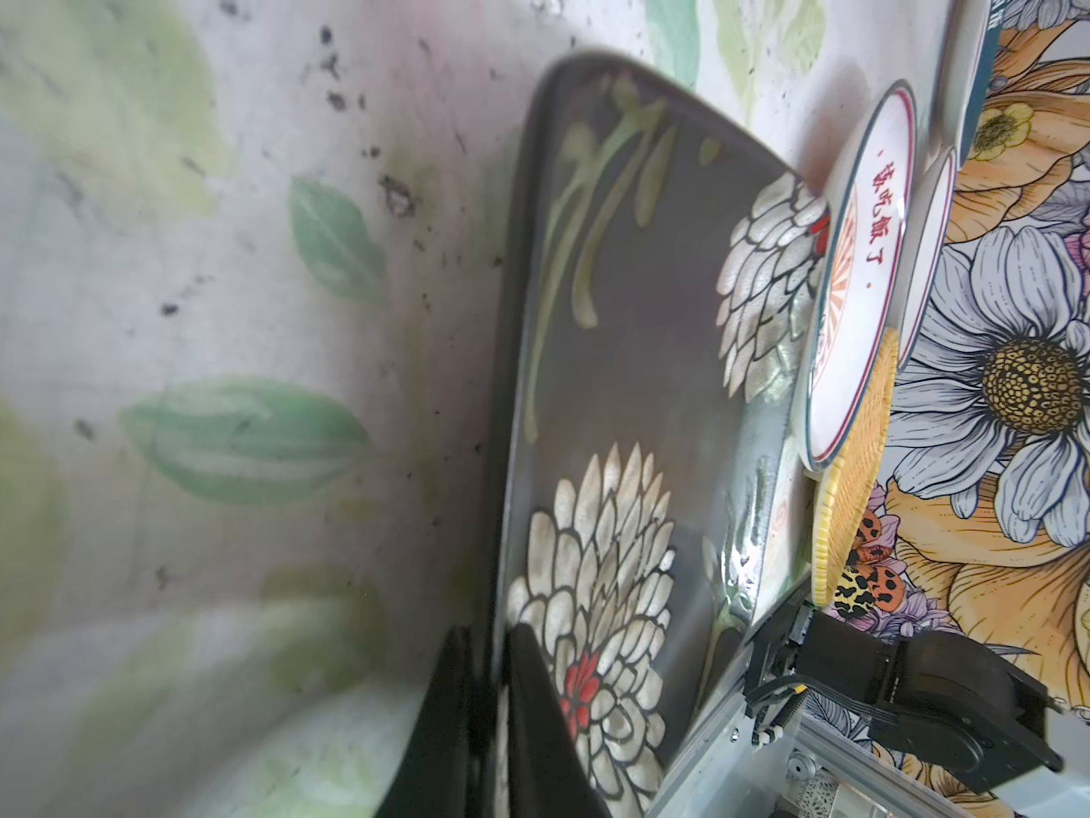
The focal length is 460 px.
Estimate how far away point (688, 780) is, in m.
0.308
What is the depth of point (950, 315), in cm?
59.0
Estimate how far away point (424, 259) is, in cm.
8.8
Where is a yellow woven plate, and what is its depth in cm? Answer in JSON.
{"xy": [836, 487], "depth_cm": 32.1}
